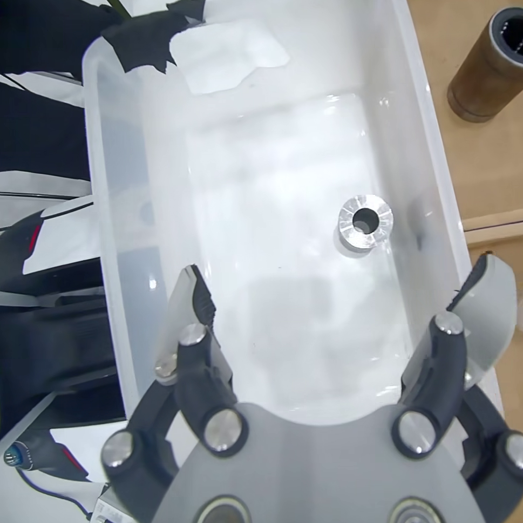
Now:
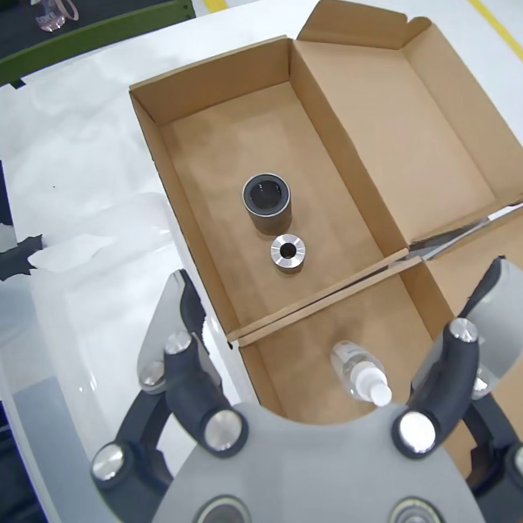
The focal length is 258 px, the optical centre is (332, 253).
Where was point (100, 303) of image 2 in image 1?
[229, 157]
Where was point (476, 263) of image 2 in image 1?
out of view
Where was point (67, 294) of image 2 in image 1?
[190, 137]
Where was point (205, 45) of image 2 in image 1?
out of view
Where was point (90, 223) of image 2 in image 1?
[276, 1]
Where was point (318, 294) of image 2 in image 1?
out of view
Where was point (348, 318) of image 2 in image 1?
out of view
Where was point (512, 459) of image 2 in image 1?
on the gripper
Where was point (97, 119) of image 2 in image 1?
out of view
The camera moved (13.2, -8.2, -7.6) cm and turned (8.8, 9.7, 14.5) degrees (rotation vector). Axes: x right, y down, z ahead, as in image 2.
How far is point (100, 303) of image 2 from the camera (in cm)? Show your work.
In image 1: (229, 157)
Lens distortion: too large to triangulate
Estimated depth ≈ 30.0 cm
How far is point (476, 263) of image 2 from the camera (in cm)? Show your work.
In image 1: out of view, so can't triangulate
Estimated depth ≈ 29.8 cm
